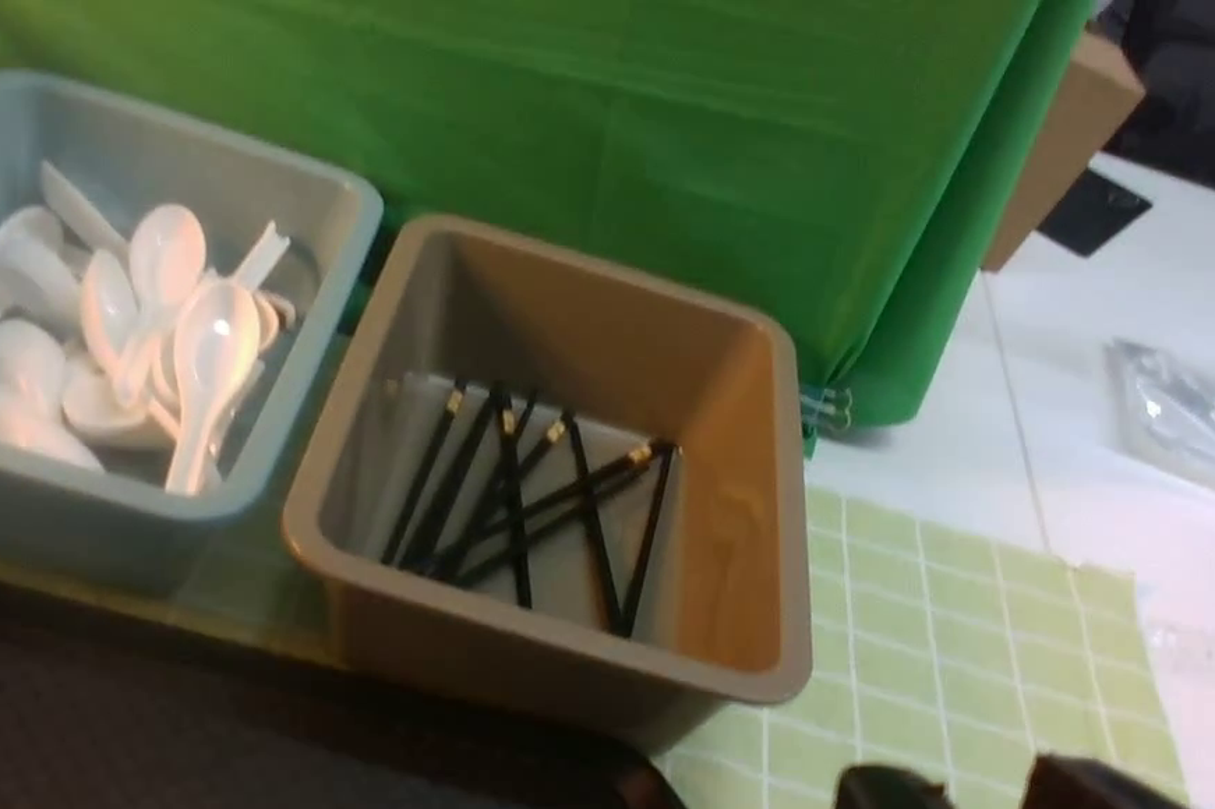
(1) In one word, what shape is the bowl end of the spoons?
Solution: Oval
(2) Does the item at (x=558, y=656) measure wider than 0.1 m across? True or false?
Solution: true
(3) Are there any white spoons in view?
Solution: Yes, there are
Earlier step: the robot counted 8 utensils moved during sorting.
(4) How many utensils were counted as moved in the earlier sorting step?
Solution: 8 utensils
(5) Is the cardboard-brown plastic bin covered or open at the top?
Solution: Open at the top
